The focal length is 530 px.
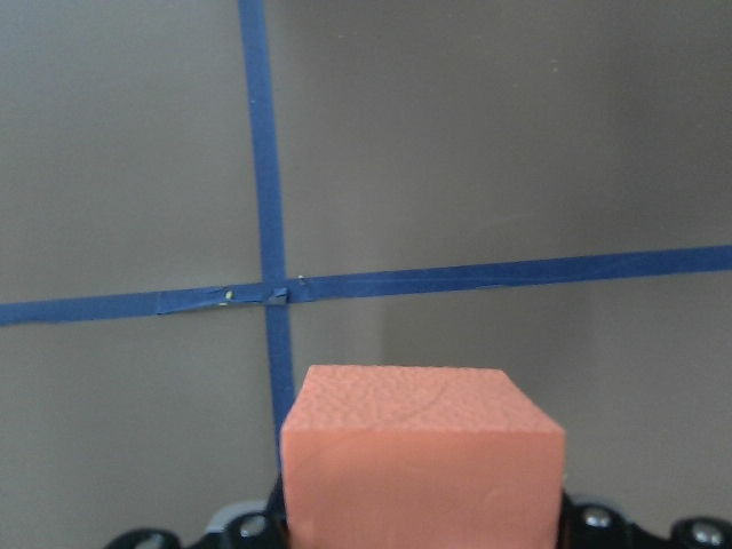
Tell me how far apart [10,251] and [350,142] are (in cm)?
15.1

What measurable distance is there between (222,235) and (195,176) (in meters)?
0.027

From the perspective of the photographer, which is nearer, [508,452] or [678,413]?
[508,452]

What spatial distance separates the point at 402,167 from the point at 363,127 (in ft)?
0.075

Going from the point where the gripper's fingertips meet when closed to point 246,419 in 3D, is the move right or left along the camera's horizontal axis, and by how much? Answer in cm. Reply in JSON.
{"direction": "left", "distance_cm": 6.2}

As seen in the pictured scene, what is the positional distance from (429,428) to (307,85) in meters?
0.159

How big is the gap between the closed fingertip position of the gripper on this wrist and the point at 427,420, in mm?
54

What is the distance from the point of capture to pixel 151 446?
222 mm

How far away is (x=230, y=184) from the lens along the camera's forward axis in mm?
220

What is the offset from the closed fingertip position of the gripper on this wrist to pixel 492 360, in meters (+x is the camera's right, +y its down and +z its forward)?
(0.039, -0.022, 0.057)

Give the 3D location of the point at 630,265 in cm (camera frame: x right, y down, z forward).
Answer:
(10.5, -0.3, 21.3)

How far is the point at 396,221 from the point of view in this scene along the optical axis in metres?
0.218

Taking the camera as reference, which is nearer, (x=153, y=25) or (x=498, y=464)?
(x=498, y=464)

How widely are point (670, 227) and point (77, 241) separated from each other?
0.243 metres

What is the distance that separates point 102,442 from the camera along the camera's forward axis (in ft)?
0.732

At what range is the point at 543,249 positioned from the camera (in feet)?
0.706

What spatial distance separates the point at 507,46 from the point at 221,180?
0.128 meters

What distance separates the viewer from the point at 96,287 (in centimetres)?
22.2

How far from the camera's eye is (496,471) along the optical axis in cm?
10.8

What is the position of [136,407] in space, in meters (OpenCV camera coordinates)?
(-0.097, 0.056, 0.222)

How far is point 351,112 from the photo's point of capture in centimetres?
21.8

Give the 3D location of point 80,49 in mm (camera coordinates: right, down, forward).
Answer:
(-121, -94, 222)

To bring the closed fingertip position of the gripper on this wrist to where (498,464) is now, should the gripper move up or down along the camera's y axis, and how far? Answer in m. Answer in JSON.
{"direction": "up", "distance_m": 0.019}

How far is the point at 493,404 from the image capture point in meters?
0.124
